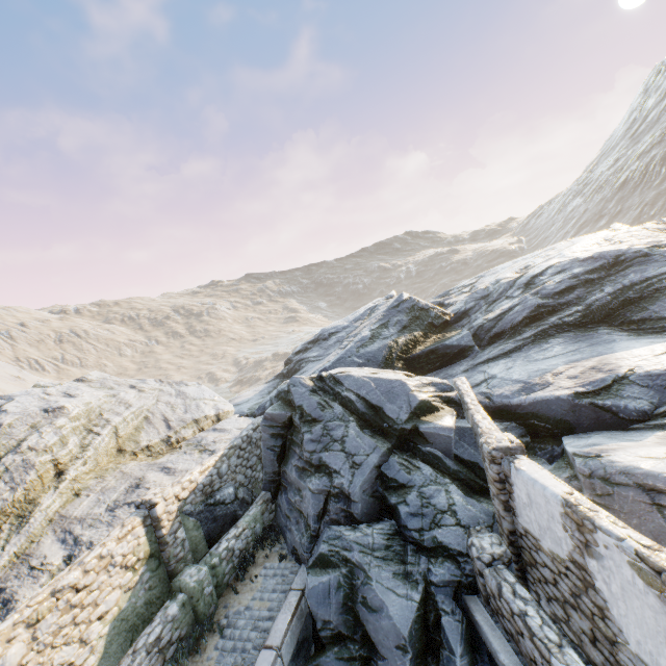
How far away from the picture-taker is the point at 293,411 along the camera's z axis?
37.9 feet

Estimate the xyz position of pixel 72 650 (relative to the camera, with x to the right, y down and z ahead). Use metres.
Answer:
(-5.11, 6.24, 6.53)

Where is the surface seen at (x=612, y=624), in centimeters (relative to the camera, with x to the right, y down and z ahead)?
(409, 427, 487)

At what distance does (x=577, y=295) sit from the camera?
47.5ft

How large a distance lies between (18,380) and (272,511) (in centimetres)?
6850

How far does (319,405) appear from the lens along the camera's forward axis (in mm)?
11094

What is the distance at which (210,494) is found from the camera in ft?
35.0

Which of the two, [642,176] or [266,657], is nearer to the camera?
[266,657]

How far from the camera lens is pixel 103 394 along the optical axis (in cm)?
1712

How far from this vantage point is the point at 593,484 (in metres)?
7.40

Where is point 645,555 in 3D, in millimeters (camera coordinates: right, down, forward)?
(3866, 2747, 4117)

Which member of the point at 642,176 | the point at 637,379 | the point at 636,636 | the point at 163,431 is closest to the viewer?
the point at 636,636

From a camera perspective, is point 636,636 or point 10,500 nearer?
point 636,636

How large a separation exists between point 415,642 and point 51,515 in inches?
436

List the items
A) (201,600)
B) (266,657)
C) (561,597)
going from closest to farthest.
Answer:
(561,597), (266,657), (201,600)

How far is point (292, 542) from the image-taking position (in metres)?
10.0

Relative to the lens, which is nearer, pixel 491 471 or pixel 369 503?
pixel 491 471

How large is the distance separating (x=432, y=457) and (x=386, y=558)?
2.87 m

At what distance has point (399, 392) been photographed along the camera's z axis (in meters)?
10.8

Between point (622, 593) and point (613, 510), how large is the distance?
3.10m

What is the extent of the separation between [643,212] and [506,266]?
74.4 metres

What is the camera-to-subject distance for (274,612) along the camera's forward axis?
816 centimetres

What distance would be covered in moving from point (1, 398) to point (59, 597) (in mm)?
14239
